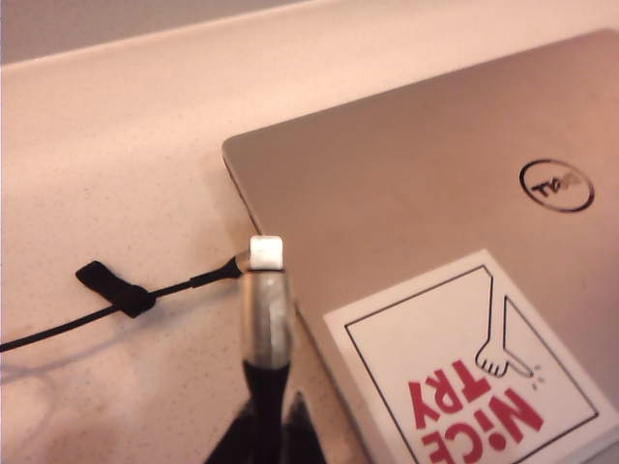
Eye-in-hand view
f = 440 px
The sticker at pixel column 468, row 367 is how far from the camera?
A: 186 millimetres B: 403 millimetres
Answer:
A
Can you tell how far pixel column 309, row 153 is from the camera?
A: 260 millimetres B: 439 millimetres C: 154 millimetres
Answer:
A
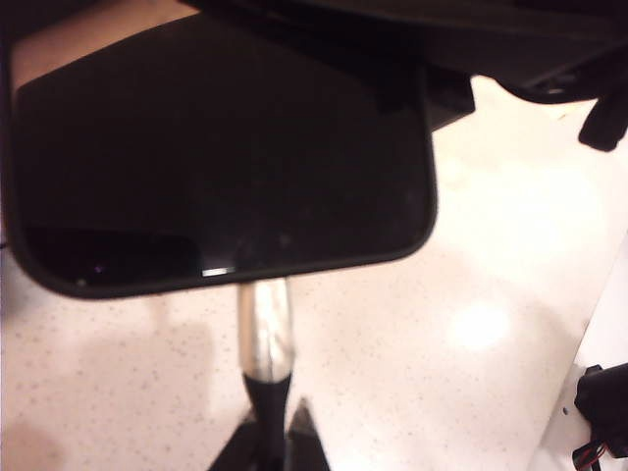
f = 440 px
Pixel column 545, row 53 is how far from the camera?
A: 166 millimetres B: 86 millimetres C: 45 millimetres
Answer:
B
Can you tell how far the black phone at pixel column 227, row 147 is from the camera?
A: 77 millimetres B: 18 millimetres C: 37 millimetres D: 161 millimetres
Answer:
A
